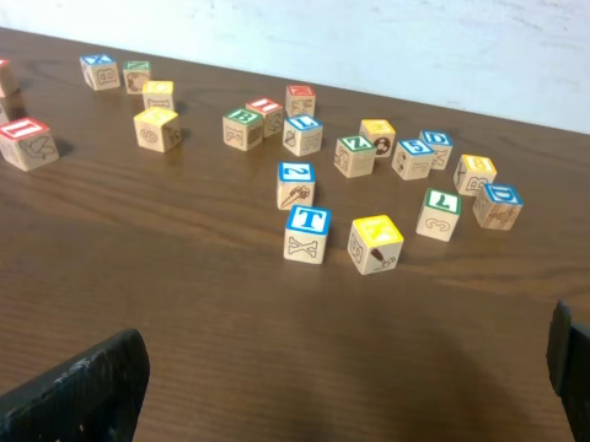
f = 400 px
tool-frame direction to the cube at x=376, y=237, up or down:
down
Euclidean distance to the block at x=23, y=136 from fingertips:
36.0 cm
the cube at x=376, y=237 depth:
28.5 cm
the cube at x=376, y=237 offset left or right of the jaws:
right by 2.2 cm
